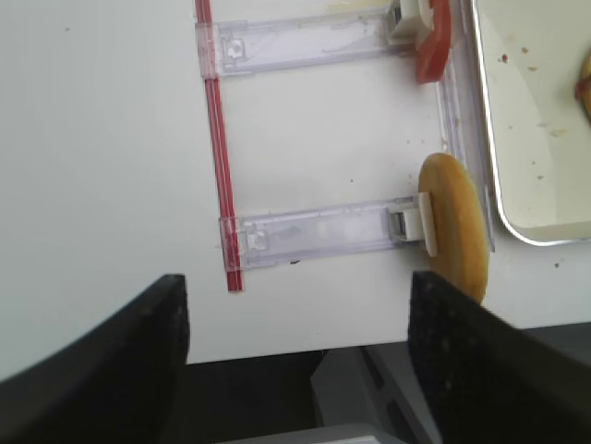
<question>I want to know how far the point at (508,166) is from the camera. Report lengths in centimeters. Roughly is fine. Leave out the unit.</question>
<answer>32</answer>
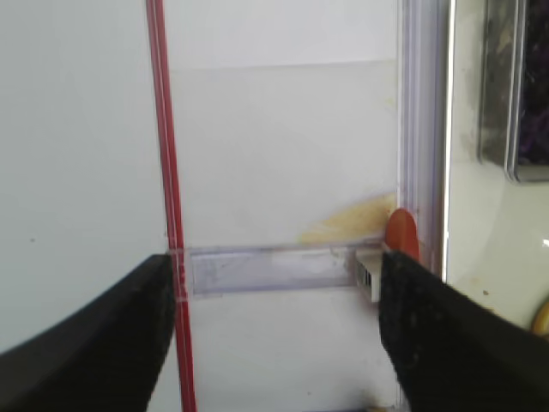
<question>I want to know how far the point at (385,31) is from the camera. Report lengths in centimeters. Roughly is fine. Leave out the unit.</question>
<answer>28</answer>
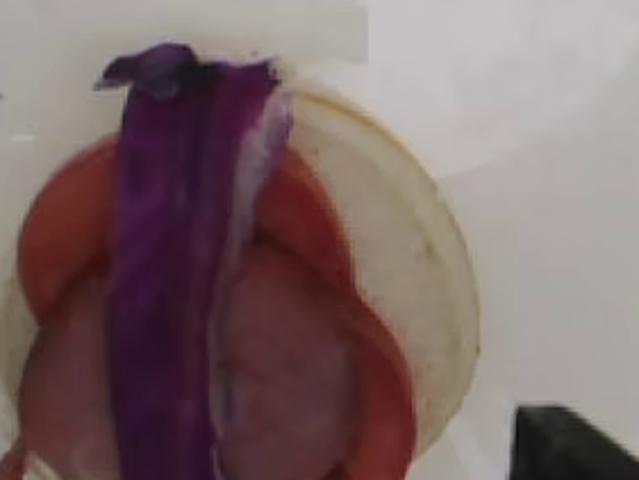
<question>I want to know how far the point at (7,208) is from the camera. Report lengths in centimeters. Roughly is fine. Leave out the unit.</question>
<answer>21</answer>
